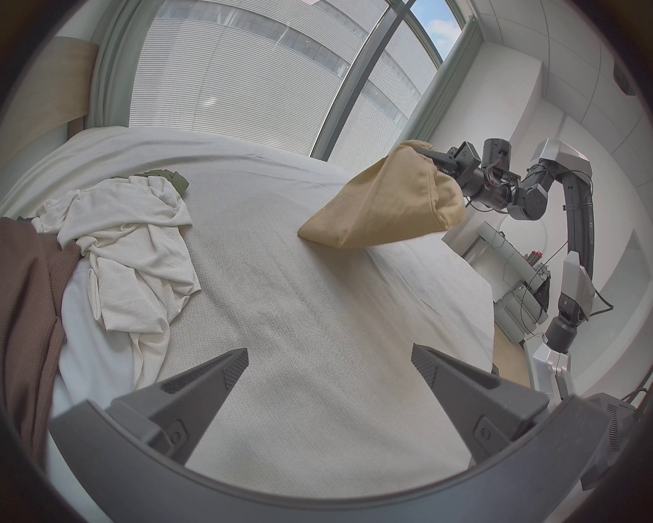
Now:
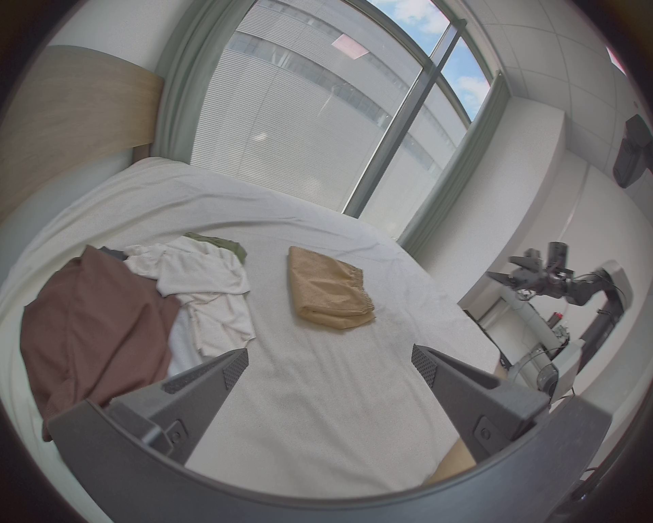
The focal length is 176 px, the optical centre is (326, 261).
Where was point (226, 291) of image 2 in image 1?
[147, 221]
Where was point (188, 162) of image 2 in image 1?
[125, 126]
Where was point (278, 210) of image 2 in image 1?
[232, 149]
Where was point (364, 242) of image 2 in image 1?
[339, 180]
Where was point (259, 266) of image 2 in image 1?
[207, 198]
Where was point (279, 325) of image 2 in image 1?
[240, 265]
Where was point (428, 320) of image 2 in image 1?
[424, 253]
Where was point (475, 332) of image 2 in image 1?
[468, 268]
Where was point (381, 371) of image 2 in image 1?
[397, 312]
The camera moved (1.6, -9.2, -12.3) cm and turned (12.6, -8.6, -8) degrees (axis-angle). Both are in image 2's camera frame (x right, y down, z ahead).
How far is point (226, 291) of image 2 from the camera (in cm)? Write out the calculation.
Match in image 1: (147, 221)
Lens distortion: too large to triangulate
Depth: about 30.1 cm
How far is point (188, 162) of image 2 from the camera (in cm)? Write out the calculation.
Match in image 1: (125, 126)
Lens distortion: too large to triangulate
Depth: about 83.1 cm
